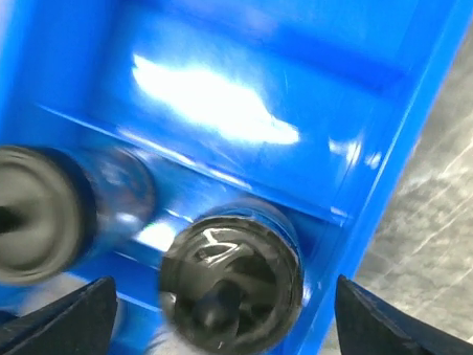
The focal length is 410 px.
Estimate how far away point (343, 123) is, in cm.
25.9
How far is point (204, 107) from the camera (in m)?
0.267
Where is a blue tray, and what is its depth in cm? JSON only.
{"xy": [288, 97], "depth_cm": 26.0}
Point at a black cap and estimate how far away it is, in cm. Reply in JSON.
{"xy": [230, 273], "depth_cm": 16.6}
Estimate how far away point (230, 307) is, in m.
0.140
